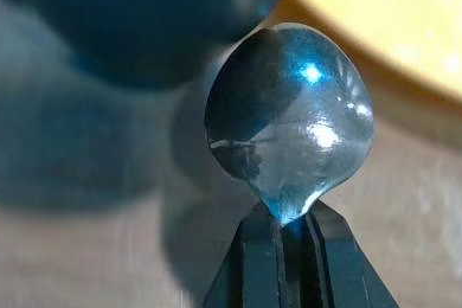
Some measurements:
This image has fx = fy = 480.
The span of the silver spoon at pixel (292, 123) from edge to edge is 0.042 meters.
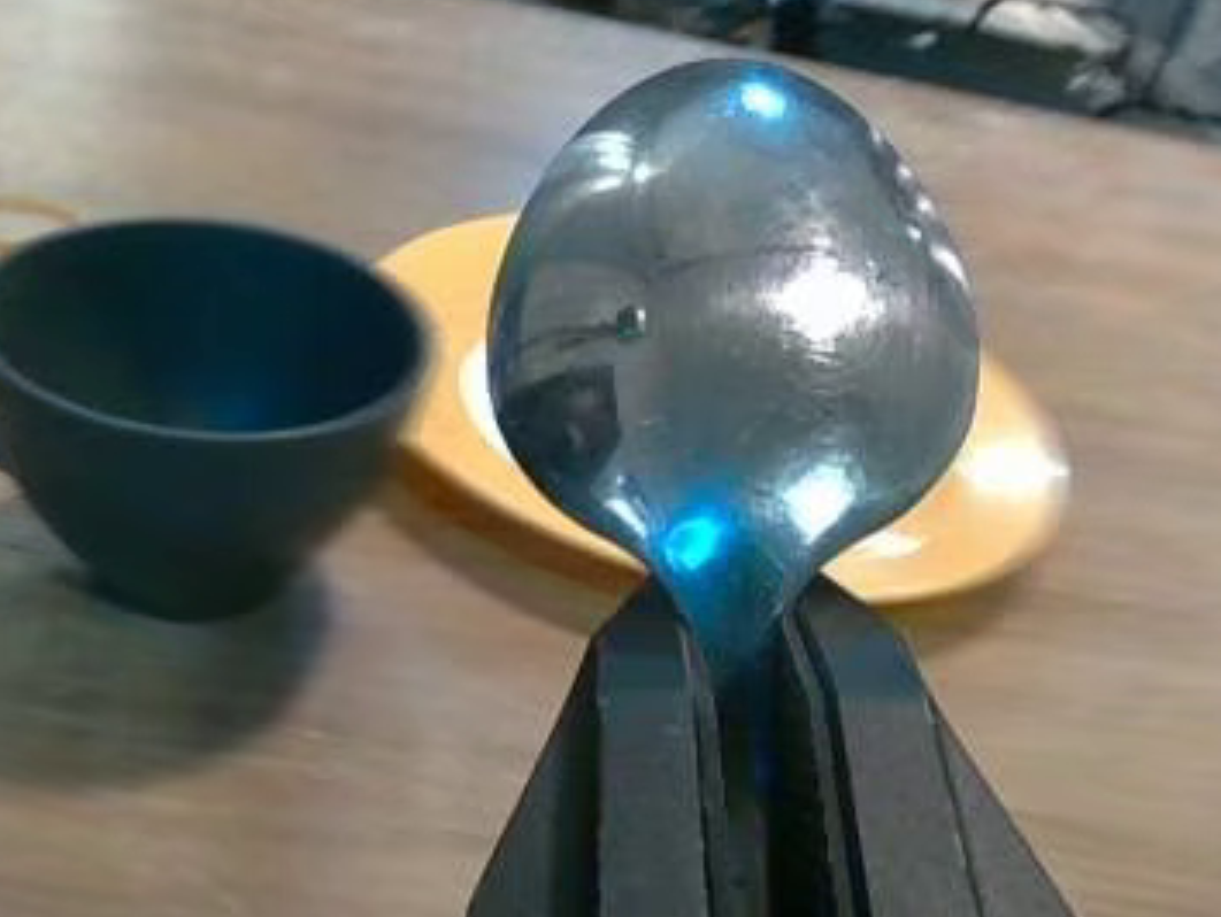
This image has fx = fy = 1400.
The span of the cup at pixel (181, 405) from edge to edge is 0.094 meters.
